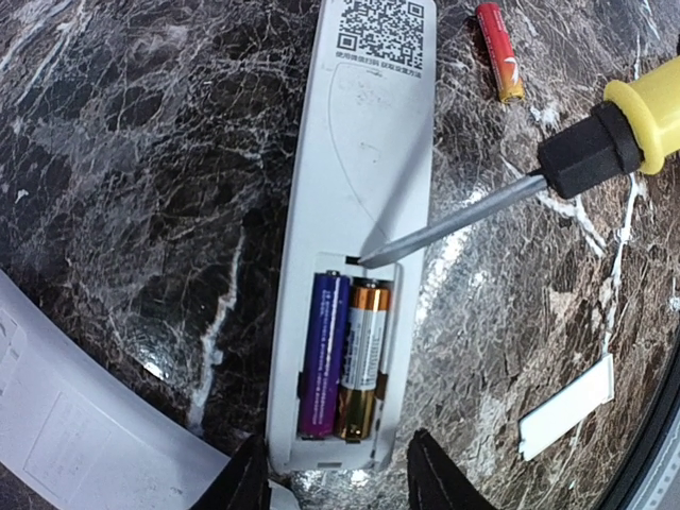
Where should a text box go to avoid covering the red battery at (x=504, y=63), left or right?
Left.
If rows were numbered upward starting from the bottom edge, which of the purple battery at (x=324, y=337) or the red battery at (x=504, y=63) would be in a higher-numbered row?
The red battery.
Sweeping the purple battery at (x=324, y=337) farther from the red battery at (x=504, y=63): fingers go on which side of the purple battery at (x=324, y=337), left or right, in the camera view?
Right.
